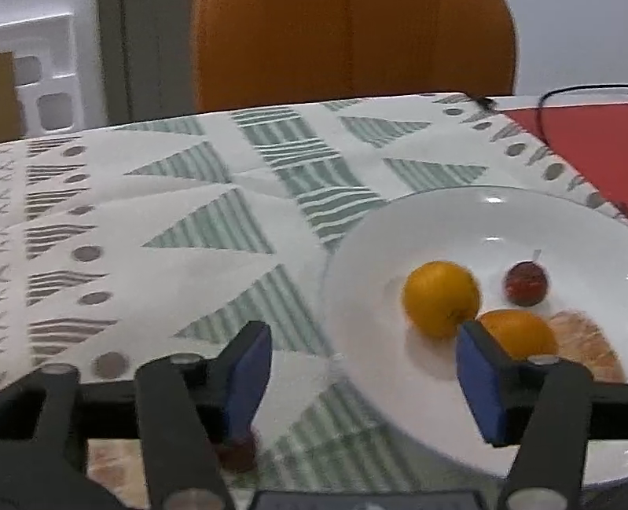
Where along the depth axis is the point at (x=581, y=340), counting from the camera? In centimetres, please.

approx. 26.6 centimetres

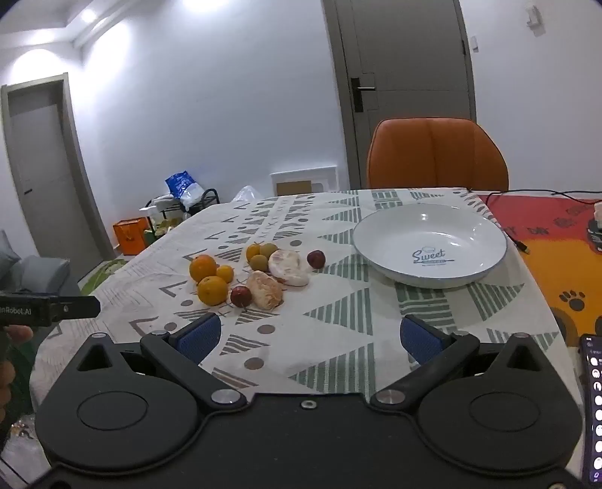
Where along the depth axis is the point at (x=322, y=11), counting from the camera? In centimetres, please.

approx. 131.8 centimetres

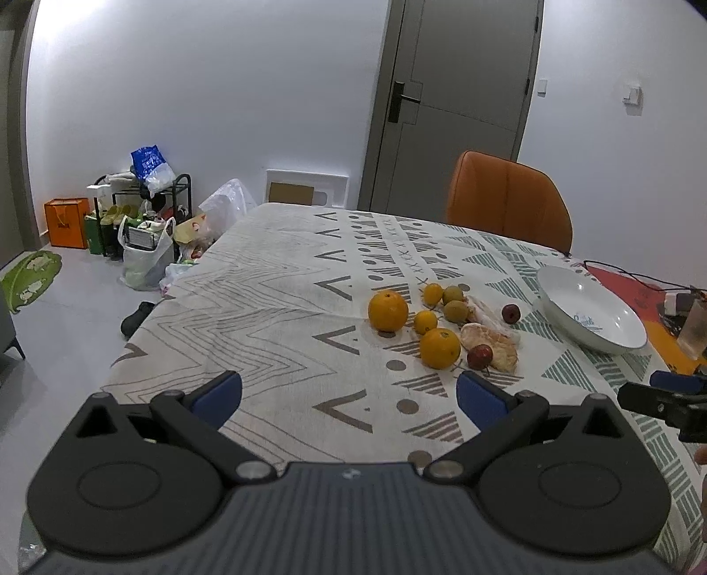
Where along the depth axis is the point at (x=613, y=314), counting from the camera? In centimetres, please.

approx. 41.0 centimetres

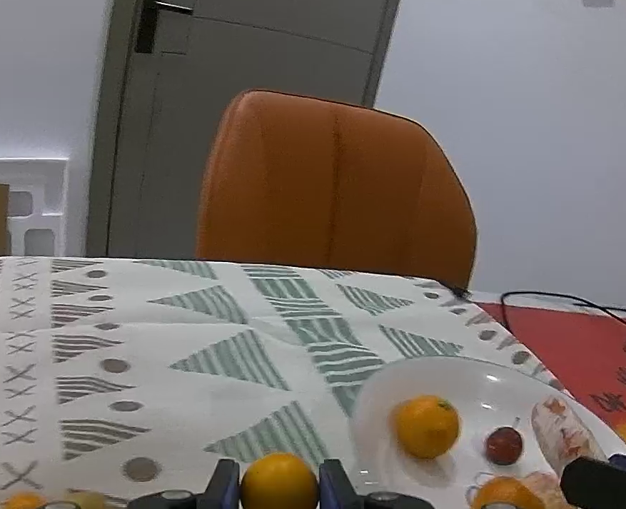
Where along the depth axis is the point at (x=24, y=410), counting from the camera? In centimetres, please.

approx. 25.7 centimetres

